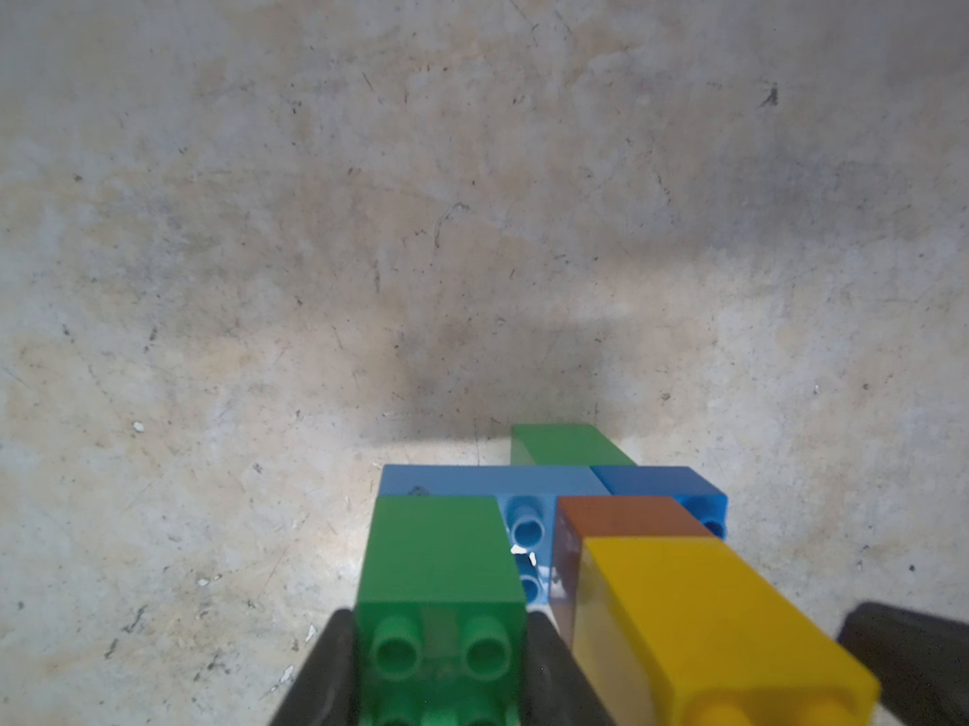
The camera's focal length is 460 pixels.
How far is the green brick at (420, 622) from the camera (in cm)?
7.7
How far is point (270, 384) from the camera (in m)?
0.168
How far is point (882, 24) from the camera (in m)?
0.154
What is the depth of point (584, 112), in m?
0.155
